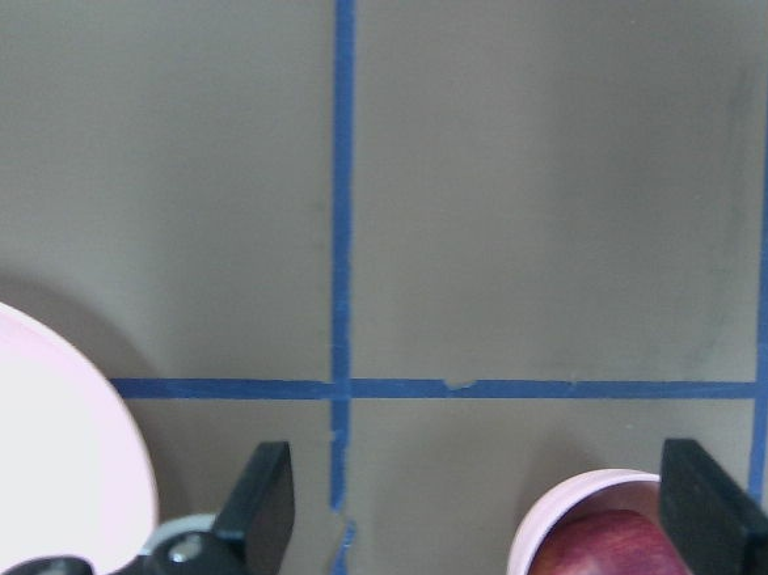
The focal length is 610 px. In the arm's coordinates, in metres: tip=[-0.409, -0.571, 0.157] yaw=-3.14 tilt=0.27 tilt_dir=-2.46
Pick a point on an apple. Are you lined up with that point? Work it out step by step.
Apple: pixel (607, 570)
Where the gripper would land: (395, 376)
Offset right in the picture ≈ 0.092 m
Offset up in the picture ≈ -0.088 m
Picture right, in the arm's axes = (cos(yaw), sin(yaw)) = (cos(-3.14), sin(-3.14)) = (-1.000, -0.002)
Picture up, in the arm's axes = (-sin(yaw), cos(yaw)) = (0.002, -1.000)
Move = offset right * picture right + offset up * picture up = 0.092 * (-1.000, -0.002) + (-0.088) * (0.002, -1.000) = (-0.092, 0.088) m
New position = tip + move = (-0.409, -0.571) + (-0.092, 0.088) = (-0.501, -0.483) m
Distance to move = sqrt((-0.092)^2 + 0.088^2) = 0.127 m
Lined up (within 0.02 m)? 0.127 >= 0.02, so no
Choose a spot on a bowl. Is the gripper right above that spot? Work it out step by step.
Bowl: pixel (600, 490)
Where the gripper would land: (395, 376)
Offset right in the picture ≈ 0.104 m
Offset up in the picture ≈ -0.061 m
Picture right, in the arm's axes = (cos(yaw), sin(yaw)) = (cos(-3.14), sin(-3.14)) = (-1.000, -0.002)
Picture up, in the arm's axes = (-sin(yaw), cos(yaw)) = (0.002, -1.000)
Move = offset right * picture right + offset up * picture up = 0.104 * (-1.000, -0.002) + (-0.061) * (0.002, -1.000) = (-0.104, 0.061) m
New position = tip + move = (-0.409, -0.571) + (-0.104, 0.061) = (-0.513, -0.510) m
Distance to move = sqrt((-0.104)^2 + 0.061^2) = 0.121 m
Lined up (within 0.02 m)? 0.121 >= 0.02, so no
